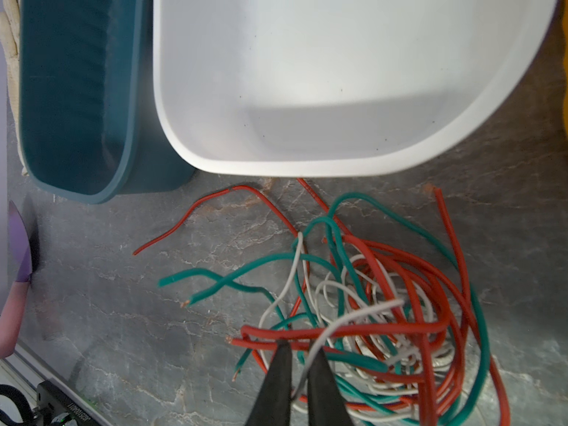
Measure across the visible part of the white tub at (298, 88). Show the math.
Real span ~ 15.3 cm
Edge pixels: (154, 88), (512, 88)
Span in the image = 512 - 154 = 358 px
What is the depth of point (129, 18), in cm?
24.1
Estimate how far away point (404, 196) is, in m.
0.142
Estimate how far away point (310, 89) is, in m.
0.162
